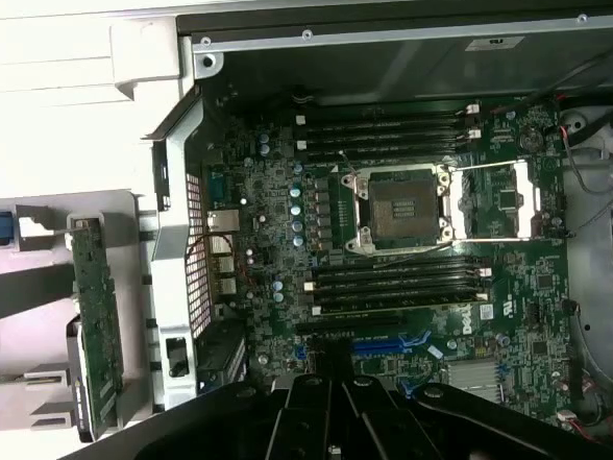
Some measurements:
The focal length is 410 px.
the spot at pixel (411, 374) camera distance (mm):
360
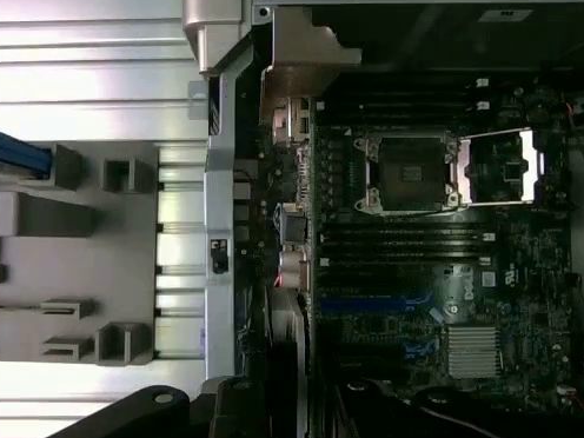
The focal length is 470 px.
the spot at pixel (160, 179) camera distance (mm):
436
